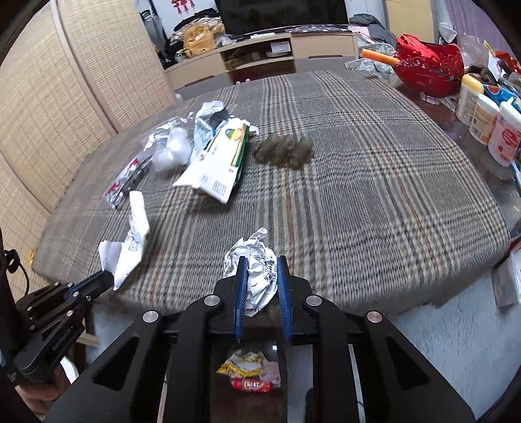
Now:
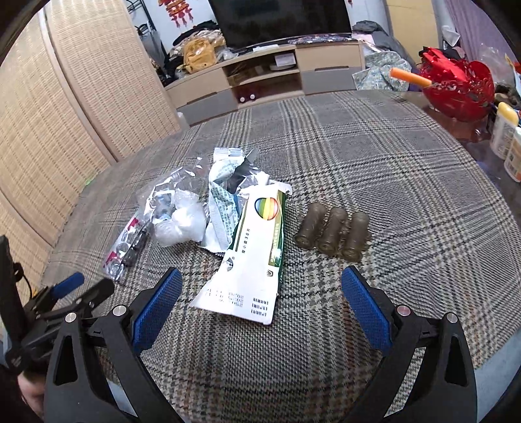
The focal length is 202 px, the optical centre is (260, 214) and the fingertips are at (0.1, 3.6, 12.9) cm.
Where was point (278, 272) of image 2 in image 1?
[237, 170]
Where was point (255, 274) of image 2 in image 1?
[219, 168]
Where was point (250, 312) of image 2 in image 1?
[211, 189]
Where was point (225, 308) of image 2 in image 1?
[193, 183]
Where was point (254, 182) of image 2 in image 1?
[228, 122]
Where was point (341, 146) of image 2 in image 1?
[305, 105]
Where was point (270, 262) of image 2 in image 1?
[232, 164]
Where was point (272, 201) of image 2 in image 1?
[238, 130]
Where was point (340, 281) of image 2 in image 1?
[285, 181]
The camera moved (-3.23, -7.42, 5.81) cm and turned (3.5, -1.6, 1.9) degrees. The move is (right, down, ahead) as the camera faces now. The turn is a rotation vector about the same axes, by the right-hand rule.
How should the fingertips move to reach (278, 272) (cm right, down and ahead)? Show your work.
Same point in image 1: (237, 170)
Lens distortion: small
With the camera's turn undone = (237, 170) rotated by (-3.5, 1.6, -1.9) degrees = (242, 184)
Parallax in y = 184 - 272 = -88 px
Pixels from centre = 184 - 214 = -30 px
Depth = (focal length * move down - pixels from centre * move ahead) / parallax = (202 * (-7.42) - (-30) * 5.81) / (-88) = (-1498.84 - (-174.3)) / (-88) = -1324.54 / (-88) = 15.1 cm
Right of the camera ≈ 1.4 cm
Down from the camera ≈ 4.5 cm
Offset = (right, down, depth) - fingertips = (1.4, 4.5, 15.1) - (0.1, 3.6, 12.9) = (1.3, 0.9, 2.2) cm
Is that point where the fingertips would close? no
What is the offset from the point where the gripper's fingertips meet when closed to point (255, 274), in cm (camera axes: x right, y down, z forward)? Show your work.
Same point in image 1: (219, 168)
Lens distortion: small
With the camera's turn undone = (219, 168) rotated by (-3.5, 1.6, -1.9) degrees = (224, 182)
Parallax in y = 182 - 274 = -92 px
Pixels from centre = 182 - 214 = -32 px
Depth = (focal length * move down - pixels from centre * move ahead) / parallax = (202 * (-7.42) - (-32) * 5.81) / (-92) = (-1498.84 - (-185.92)) / (-92) = -1312.92 / (-92) = 14.3 cm
Right of the camera ≈ -0.4 cm
Down from the camera ≈ 4.4 cm
Offset = (right, down, depth) - fingertips = (-0.4, 4.4, 14.3) - (0.1, 3.6, 12.9) = (-0.5, 0.8, 1.4) cm
Is that point where the fingertips would close? maybe
